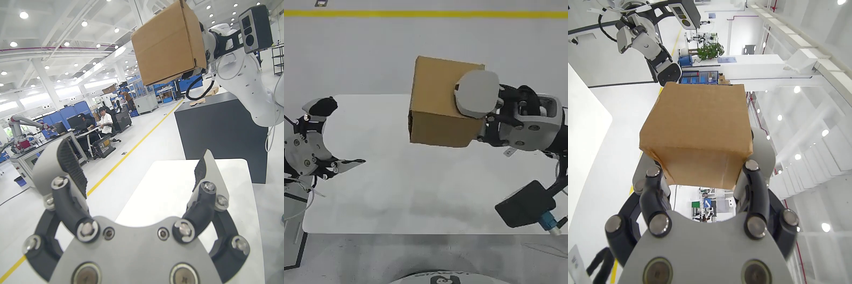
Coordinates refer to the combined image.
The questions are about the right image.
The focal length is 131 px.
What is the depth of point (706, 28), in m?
5.506
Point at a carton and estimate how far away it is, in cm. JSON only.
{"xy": [697, 129], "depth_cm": 9.2}
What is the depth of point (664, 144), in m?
0.087
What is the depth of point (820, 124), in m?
4.374
